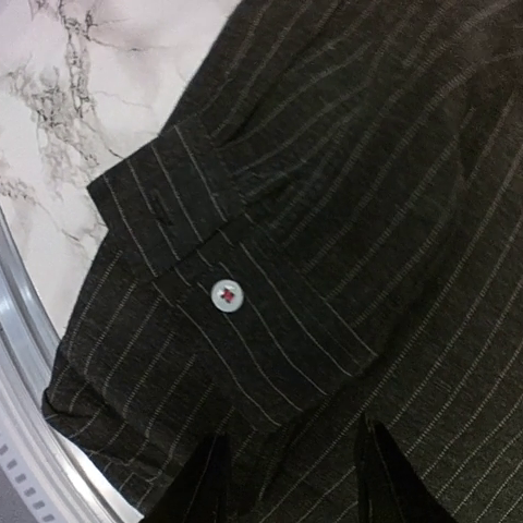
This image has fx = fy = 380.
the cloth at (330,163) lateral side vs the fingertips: right
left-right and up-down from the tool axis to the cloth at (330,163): right: 2 cm, then up: 6 cm
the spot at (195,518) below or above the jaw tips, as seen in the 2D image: below
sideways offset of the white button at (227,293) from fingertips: left: 2 cm
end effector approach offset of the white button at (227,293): 5 cm
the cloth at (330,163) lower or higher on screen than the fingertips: higher
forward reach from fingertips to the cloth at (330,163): 6 cm
